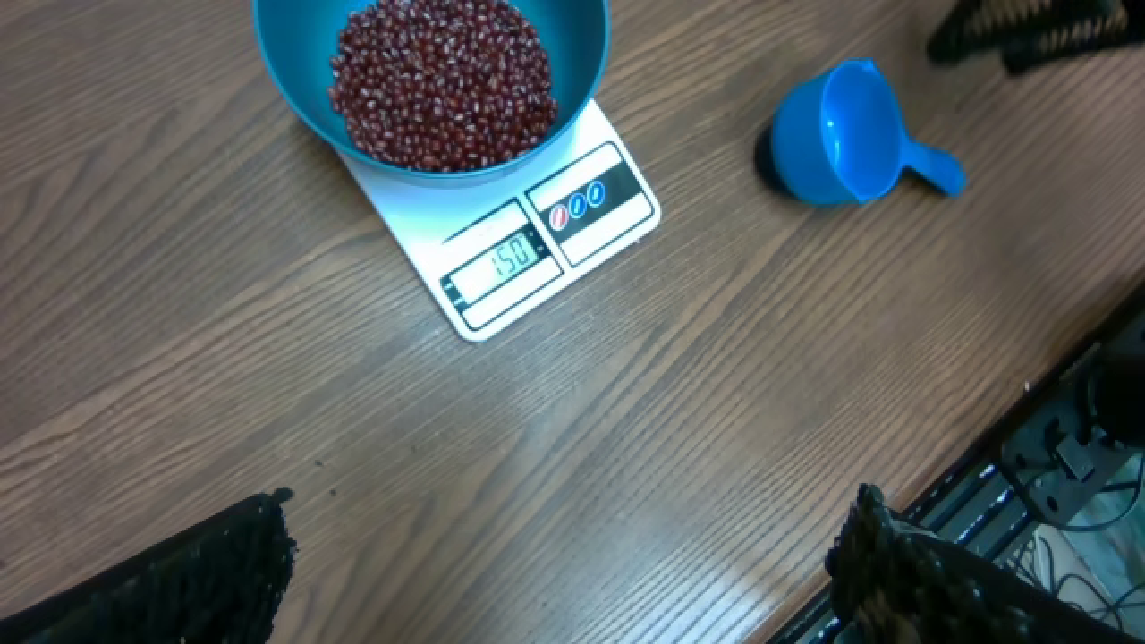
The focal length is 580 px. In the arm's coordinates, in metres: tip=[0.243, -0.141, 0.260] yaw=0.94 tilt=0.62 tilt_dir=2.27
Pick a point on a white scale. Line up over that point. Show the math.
White scale: at (503, 240)
Spot straight below the gripper: (497, 438)
Error right in the picture ≈ -0.001 m
Error up in the picture ≈ 0.120 m
Picture right, in the arm's axes = (cos(yaw), sin(yaw)) = (cos(0.94), sin(0.94)) = (0.590, 0.808)
Picture up, in the arm's axes = (-sin(yaw), cos(yaw)) = (-0.808, 0.590)
Move = error right × picture right + error up × picture up = -0.001 × (0.590, 0.808) + 0.120 × (-0.808, 0.590) = (-0.098, 0.070) m
Target = tip + move = (0.243, -0.141) + (-0.098, 0.070) = (0.145, -0.071) m
Distance to move = √((-0.098)² + 0.070²) = 0.120 m
Already lined up (within 0.02 m)? 0.120 ≥ 0.02, so no
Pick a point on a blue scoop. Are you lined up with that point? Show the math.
Blue scoop: at (845, 118)
Spot straight below the gripper: (497, 438)
Error right in the picture ≈ 0.229 m
Error up in the picture ≈ 0.217 m
Picture right, in the arm's axes = (cos(yaw), sin(yaw)) = (cos(0.94), sin(0.94)) = (0.590, 0.808)
Picture up, in the arm's axes = (-sin(yaw), cos(yaw)) = (-0.808, 0.590)
Move = error right × picture right + error up × picture up = 0.229 × (0.590, 0.808) + 0.217 × (-0.808, 0.590) = (-0.040, 0.313) m
Target = tip + move = (0.243, -0.141) + (-0.040, 0.313) = (0.203, 0.172) m
Distance to move = √((-0.040)² + 0.313²) = 0.316 m
Lined up (within 0.02 m)? 0.316 ≥ 0.02, so no
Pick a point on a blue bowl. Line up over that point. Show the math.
Blue bowl: at (299, 25)
Spot straight below the gripper: (497, 438)
Error right in the picture ≈ -0.111 m
Error up in the picture ≈ 0.213 m
Picture right, in the arm's axes = (cos(yaw), sin(yaw)) = (cos(0.94), sin(0.94)) = (0.590, 0.808)
Picture up, in the arm's axes = (-sin(yaw), cos(yaw)) = (-0.808, 0.590)
Move = error right × picture right + error up × picture up = -0.111 × (0.590, 0.808) + 0.213 × (-0.808, 0.590) = (-0.238, 0.036) m
Target = tip + move = (0.243, -0.141) + (-0.238, 0.036) = (0.005, -0.105) m
Distance to move = √((-0.238)² + 0.036²) = 0.241 m
Already lined up (within 0.02 m)? 0.241 ≥ 0.02, so no
